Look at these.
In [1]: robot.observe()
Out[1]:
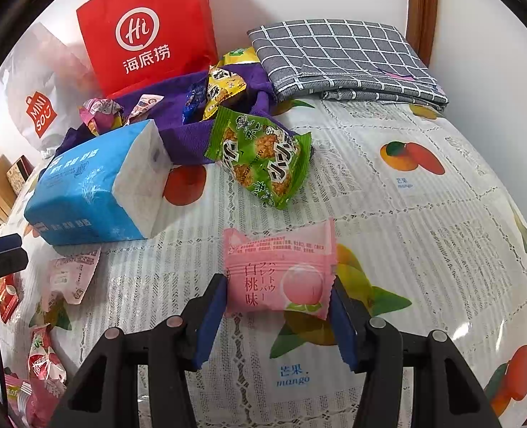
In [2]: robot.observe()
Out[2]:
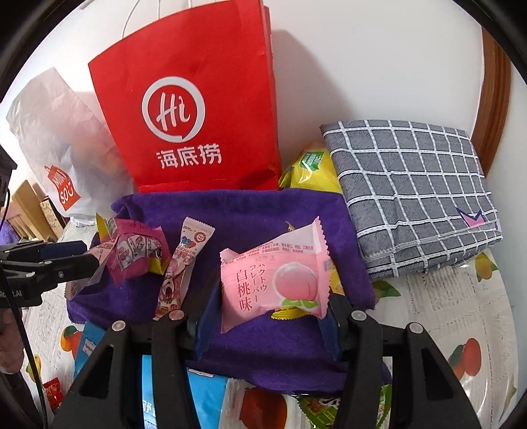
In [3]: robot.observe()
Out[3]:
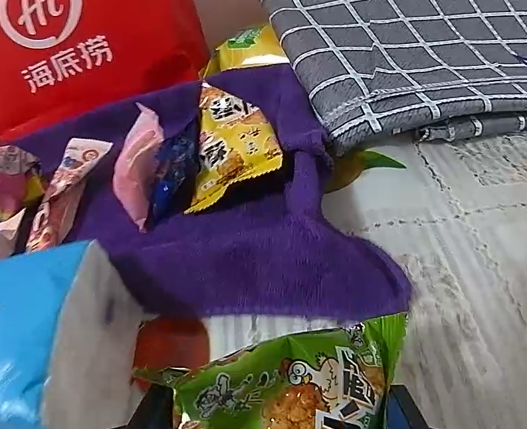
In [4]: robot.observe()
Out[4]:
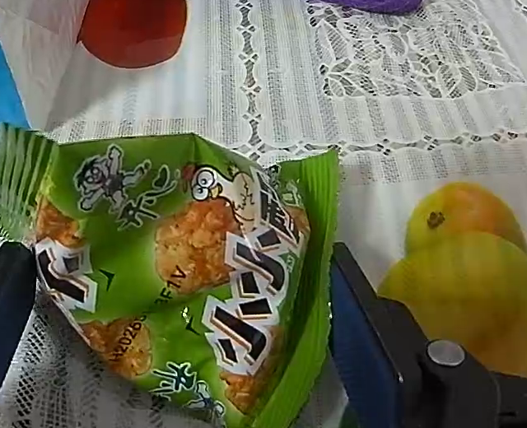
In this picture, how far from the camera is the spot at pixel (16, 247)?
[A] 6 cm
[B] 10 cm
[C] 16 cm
B
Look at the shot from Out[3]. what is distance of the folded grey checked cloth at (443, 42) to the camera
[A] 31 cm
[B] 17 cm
A
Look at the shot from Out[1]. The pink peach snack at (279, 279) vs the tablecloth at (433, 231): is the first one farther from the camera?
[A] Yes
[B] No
B
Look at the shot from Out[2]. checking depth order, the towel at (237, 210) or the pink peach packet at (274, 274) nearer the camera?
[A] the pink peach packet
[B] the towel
A
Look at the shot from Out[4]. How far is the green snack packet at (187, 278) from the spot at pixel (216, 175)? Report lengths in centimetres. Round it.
2 cm
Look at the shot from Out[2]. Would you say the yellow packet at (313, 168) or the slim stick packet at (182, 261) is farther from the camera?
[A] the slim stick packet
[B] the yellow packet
B
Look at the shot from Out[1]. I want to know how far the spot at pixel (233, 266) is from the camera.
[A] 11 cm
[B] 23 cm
A
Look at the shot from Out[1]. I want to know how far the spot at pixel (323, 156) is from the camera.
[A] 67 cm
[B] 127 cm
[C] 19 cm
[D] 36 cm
C
